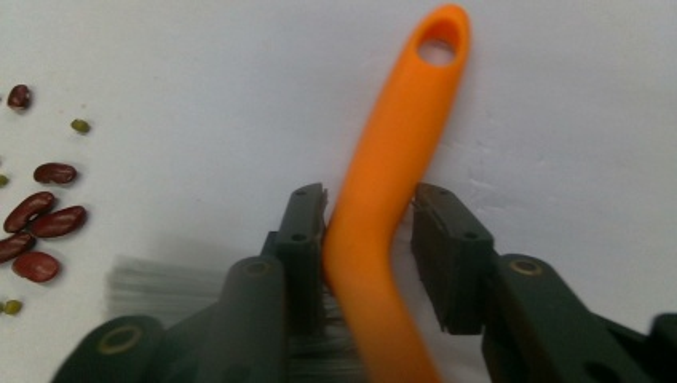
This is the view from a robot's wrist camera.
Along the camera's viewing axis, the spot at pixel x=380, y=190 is 3.5 in out.
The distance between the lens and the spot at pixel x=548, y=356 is 1.8 in.
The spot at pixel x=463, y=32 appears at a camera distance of 5.2 in.
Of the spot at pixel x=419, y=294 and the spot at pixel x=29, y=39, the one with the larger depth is the spot at pixel x=29, y=39.
